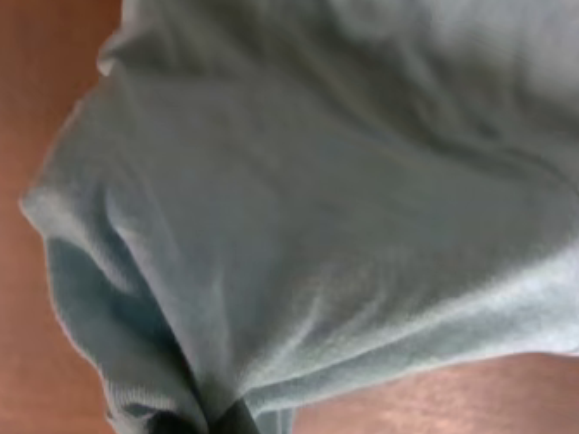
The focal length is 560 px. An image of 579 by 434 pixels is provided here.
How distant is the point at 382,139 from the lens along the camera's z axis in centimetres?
18.9

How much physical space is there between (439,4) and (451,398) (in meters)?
0.153

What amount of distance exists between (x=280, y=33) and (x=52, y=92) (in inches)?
2.83

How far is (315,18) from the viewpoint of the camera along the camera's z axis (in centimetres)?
17.1

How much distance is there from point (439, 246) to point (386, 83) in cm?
5.7

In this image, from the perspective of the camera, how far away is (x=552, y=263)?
0.206 metres

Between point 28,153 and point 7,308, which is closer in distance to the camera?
point 28,153

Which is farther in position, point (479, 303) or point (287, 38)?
point (479, 303)

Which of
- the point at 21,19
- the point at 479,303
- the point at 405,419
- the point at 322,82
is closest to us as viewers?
the point at 21,19

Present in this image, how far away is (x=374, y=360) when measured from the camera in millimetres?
207

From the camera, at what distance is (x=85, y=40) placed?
16.0 centimetres

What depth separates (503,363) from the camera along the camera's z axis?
236 millimetres

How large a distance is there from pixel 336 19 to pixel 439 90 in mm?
42

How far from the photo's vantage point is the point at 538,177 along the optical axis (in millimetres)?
203

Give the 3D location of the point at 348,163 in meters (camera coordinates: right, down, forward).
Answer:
(0.018, -0.017, 0.187)

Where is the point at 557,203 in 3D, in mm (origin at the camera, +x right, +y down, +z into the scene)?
(90, -5, 205)

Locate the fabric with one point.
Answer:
(349, 222)

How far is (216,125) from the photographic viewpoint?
0.171 meters
